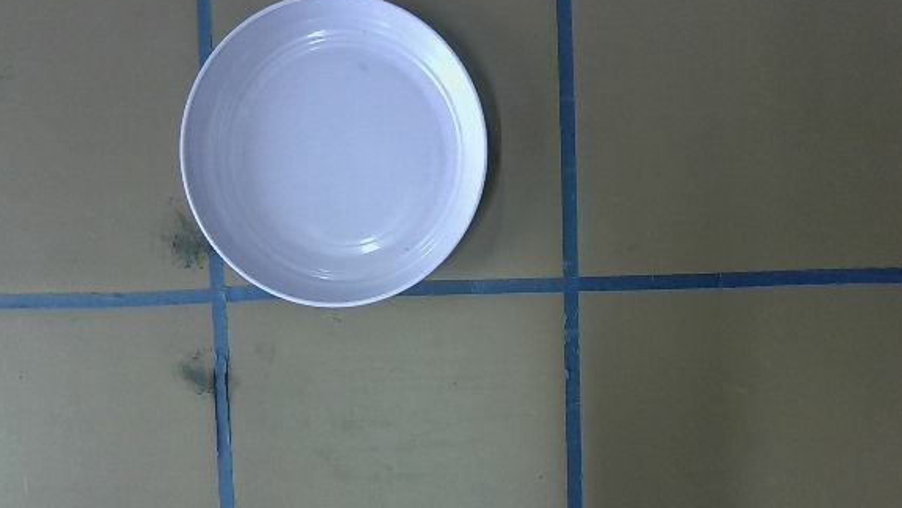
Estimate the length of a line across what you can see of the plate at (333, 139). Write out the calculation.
Real size ≈ 19.7 cm
Opposite edges: (181, 149), (486, 149)
Size in pixels = 486 − 181 = 305 px
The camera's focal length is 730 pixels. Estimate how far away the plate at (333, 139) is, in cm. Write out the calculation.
Depth = focal length × real size / size in pixels = 730 × 19.7 / 305 = 47.2 cm
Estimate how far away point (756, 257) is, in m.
0.475
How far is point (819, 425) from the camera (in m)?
0.478
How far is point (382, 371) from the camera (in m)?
0.493
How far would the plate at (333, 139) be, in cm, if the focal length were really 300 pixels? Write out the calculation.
Depth = focal length × real size / size in pixels = 300 × 19.7 / 305 = 19.4 cm
